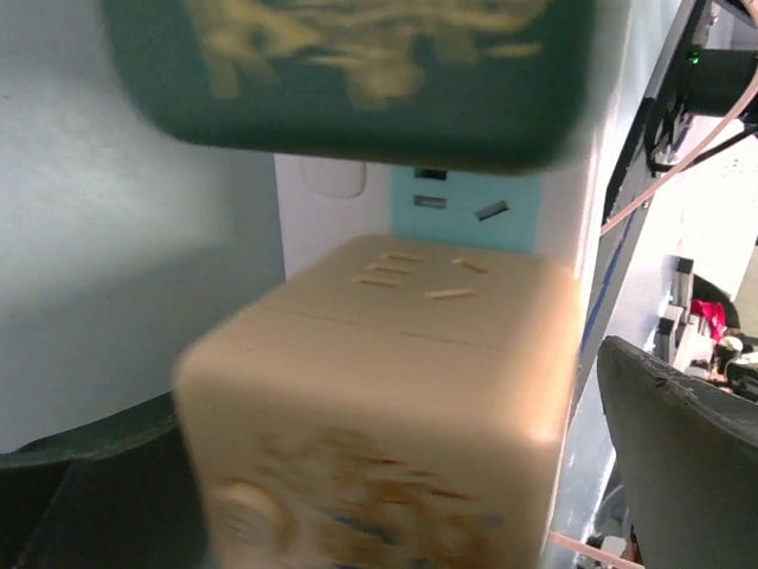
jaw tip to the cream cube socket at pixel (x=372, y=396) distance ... 3 inches.
